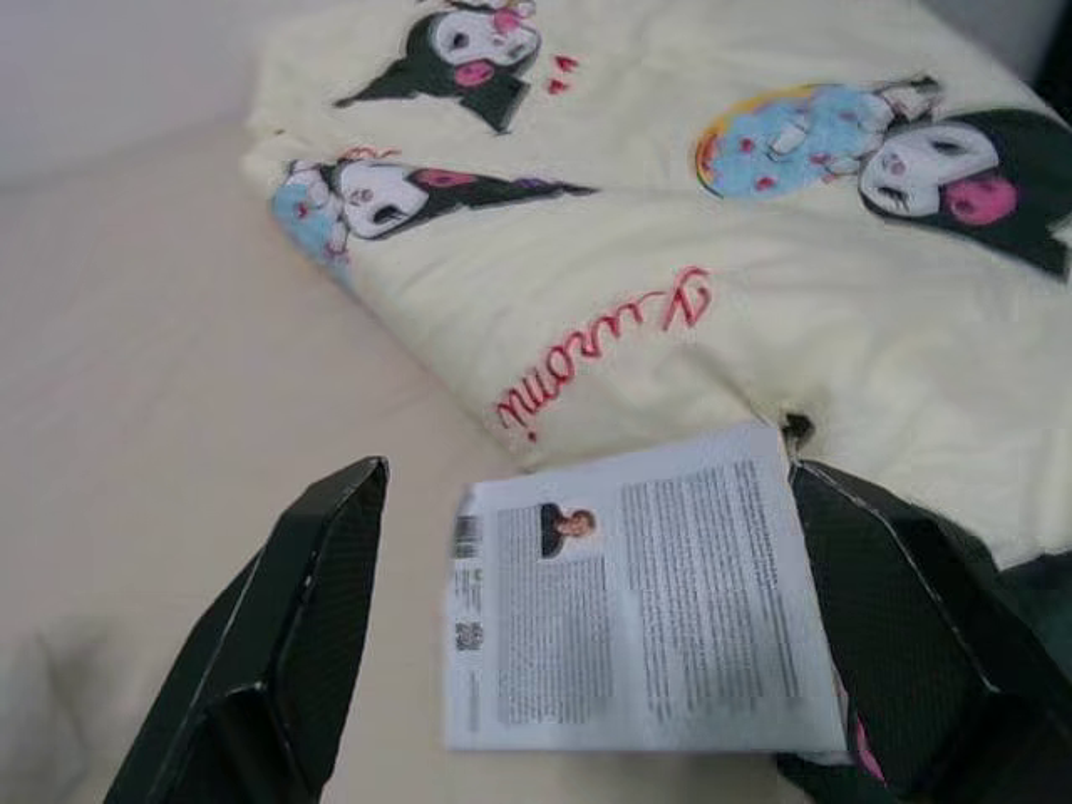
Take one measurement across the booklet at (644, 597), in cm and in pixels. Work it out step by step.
Real span ≈ 14.1 cm
Endpoints: (644, 451), (644, 749)
Span in pixels = 749 - 451 = 298 px
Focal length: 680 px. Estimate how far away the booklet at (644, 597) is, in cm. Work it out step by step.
Distance from the camera = focal length · real span / span in pixels = 680 · 14.1 / 298 = 32.2 cm
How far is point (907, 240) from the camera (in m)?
0.362
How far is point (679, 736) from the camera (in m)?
0.307
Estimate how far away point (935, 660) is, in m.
0.073
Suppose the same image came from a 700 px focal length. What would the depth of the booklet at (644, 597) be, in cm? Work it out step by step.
Distance from the camera = focal length · real span / span in pixels = 700 · 14.1 / 298 = 33.1 cm
